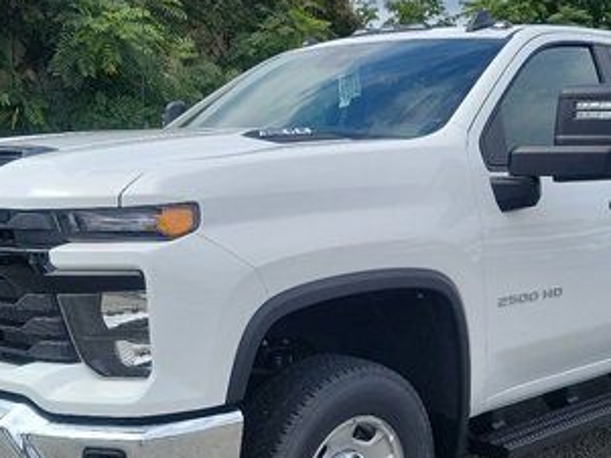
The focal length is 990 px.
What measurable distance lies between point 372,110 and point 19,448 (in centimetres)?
185

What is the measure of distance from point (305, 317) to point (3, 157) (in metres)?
1.06

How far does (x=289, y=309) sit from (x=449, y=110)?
114 centimetres

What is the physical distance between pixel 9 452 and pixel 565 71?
8.78ft

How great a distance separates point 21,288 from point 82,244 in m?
0.27

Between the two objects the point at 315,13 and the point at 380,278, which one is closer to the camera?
the point at 380,278

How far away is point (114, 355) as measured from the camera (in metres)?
2.64

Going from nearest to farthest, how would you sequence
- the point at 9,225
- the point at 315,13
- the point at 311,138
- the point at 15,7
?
the point at 9,225 < the point at 311,138 < the point at 15,7 < the point at 315,13

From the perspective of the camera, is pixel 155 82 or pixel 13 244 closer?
pixel 13 244

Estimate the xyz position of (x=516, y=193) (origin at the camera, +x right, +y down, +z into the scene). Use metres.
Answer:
(0.74, -0.12, 3.48)

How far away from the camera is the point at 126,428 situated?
2571mm

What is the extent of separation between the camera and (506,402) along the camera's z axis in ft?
12.0

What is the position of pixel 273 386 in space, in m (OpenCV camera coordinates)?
(-0.10, 0.48, 2.98)

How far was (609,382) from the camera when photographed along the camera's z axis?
199 inches

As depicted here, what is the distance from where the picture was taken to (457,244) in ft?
10.8

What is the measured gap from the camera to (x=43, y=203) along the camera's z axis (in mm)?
2631

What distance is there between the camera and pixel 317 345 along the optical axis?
3.42 metres

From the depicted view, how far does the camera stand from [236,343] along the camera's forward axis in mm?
2704

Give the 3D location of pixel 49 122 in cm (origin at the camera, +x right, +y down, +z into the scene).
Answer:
(-306, -126, 1212)

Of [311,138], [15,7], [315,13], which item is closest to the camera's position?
[311,138]

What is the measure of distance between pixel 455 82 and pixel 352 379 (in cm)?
130

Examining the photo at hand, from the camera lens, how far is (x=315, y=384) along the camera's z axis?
9.66ft

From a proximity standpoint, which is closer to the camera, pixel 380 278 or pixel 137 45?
pixel 380 278
